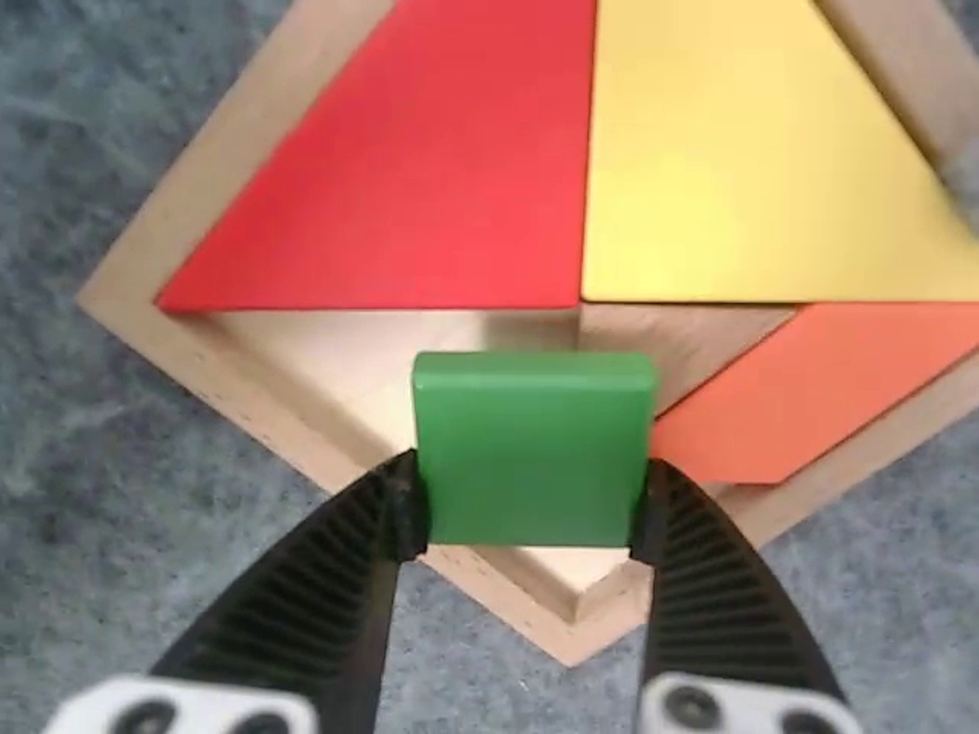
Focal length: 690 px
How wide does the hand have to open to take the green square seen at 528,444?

~0.036 m

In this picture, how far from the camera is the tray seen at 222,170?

~0.101 m

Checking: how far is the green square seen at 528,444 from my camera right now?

~0.104 m

